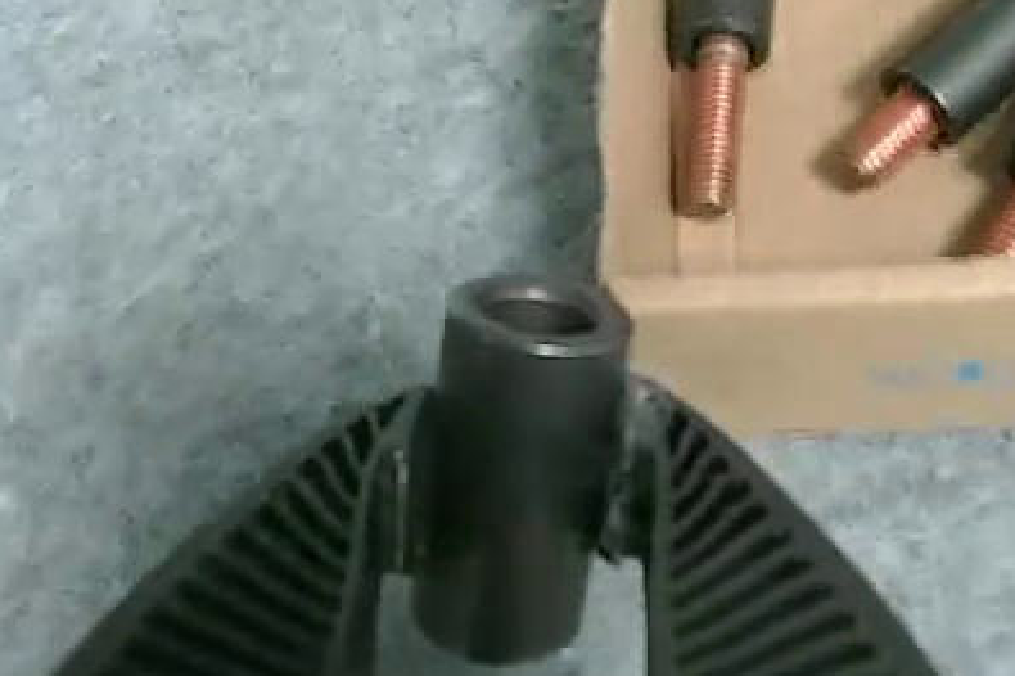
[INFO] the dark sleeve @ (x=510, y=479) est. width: 22 mm
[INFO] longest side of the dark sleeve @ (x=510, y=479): 40 mm
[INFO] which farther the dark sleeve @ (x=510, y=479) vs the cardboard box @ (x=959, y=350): The cardboard box
